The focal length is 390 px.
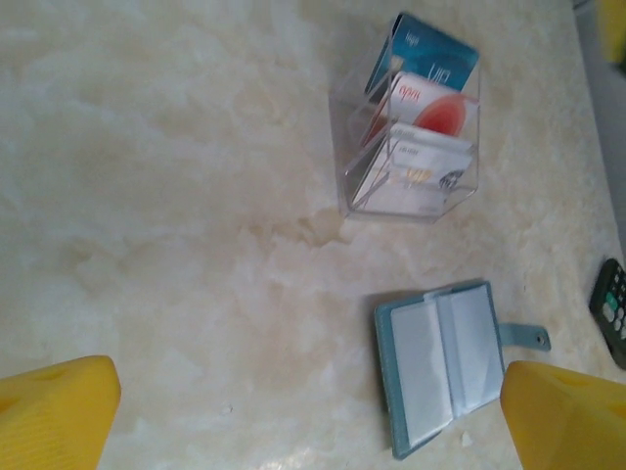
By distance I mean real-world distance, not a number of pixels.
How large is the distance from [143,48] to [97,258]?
0.119 m

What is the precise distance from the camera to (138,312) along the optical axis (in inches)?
7.42

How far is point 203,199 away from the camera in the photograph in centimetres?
21.8

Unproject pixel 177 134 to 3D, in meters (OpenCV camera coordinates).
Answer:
(-0.072, -0.058, 0.215)

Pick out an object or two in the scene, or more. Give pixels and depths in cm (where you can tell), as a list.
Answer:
- pale card [421, 171]: 27.8 cm
- blue card [430, 61]: 26.5 cm
- clear plastic rack [356, 148]
- red-and-white card [434, 108]: 27.0 cm
- card holder [444, 361]: 29.8 cm
- black calculator [612, 308]: 49.5 cm

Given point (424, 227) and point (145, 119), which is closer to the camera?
point (145, 119)

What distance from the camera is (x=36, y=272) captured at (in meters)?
0.168

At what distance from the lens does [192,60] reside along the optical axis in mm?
228

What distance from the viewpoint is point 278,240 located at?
0.792 ft

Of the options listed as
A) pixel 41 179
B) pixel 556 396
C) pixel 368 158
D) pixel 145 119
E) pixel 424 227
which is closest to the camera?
pixel 556 396

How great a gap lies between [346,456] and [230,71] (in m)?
0.255

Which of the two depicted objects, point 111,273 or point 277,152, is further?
point 277,152

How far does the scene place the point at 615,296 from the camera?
50.8 cm

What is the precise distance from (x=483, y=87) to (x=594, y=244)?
0.293m

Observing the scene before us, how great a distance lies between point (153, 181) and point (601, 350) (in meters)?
0.570

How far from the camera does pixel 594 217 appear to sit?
0.552 metres

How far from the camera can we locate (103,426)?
89mm

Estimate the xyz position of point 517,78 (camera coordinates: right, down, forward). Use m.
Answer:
(0.268, -0.202, 0.482)
